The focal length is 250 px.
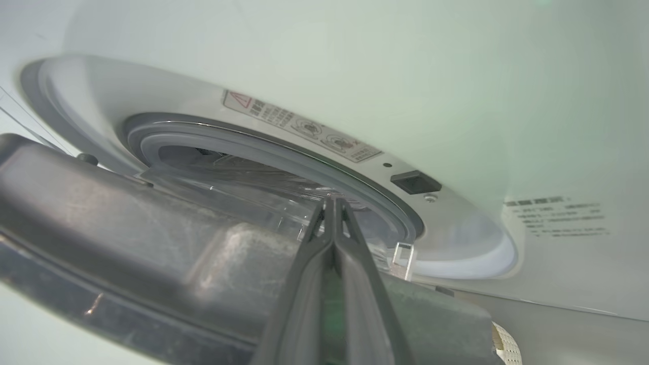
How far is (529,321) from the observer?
0.392 metres
